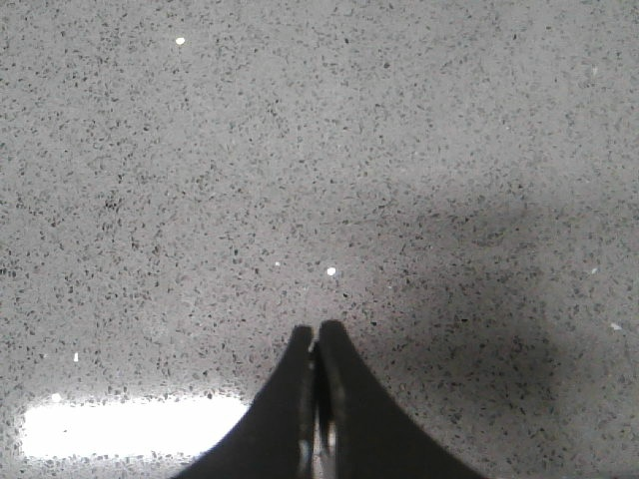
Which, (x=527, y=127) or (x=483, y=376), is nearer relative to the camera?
(x=483, y=376)

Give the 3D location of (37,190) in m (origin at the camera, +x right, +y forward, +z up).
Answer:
(-0.150, 0.267, 0.020)

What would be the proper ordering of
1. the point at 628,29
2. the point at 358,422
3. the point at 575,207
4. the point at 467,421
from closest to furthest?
1. the point at 358,422
2. the point at 467,421
3. the point at 575,207
4. the point at 628,29

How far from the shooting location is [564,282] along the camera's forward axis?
0.249m

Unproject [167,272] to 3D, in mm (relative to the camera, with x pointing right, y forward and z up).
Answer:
(-77, 255, -23)

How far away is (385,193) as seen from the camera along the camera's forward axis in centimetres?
26.1

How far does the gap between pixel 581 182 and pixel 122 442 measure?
0.872 feet

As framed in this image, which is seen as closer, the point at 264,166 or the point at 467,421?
the point at 467,421

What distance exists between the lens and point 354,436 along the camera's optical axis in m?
0.071

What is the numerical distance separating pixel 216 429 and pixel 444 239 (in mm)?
148

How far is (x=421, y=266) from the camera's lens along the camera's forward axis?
253 millimetres

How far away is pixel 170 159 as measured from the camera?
269 millimetres

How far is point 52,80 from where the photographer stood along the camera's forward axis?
0.281 meters

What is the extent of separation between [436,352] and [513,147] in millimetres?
117

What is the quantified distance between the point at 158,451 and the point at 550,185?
9.38 inches

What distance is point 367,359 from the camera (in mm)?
243

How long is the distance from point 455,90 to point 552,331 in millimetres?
136

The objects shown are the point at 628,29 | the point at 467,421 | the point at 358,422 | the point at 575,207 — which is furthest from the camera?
the point at 628,29

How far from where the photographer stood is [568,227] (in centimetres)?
25.5

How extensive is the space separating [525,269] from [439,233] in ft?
0.151

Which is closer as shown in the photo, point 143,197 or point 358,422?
point 358,422

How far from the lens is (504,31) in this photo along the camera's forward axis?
0.917 feet

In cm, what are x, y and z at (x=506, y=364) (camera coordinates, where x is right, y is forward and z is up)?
(9.3, 24.1, -6.7)
